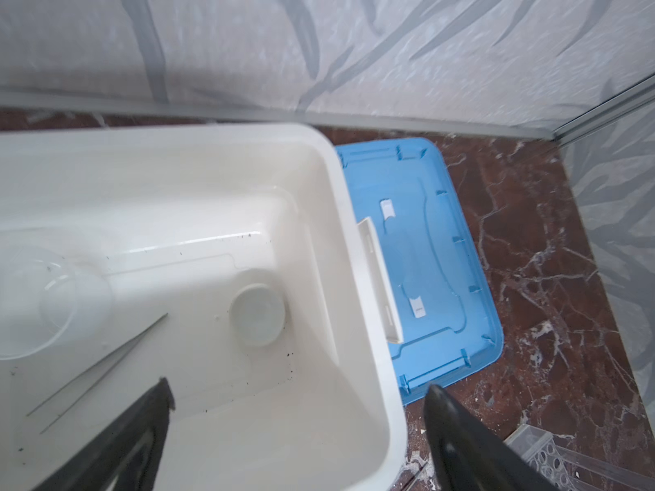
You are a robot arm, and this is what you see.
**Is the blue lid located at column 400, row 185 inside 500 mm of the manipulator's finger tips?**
yes

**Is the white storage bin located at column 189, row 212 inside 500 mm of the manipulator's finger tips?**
yes

